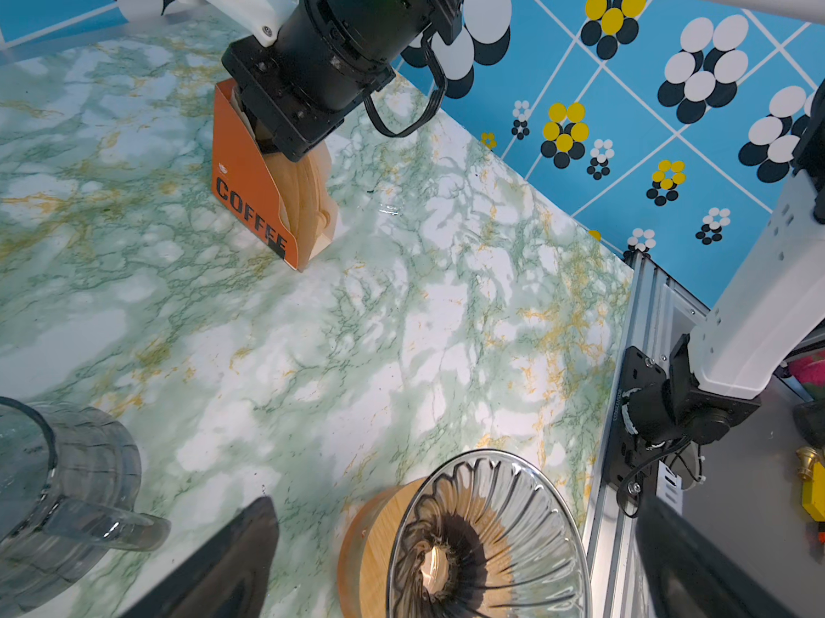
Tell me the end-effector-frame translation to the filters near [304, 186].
132 mm to the left; 26 mm up; 283 mm forward
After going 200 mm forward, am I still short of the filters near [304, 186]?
yes
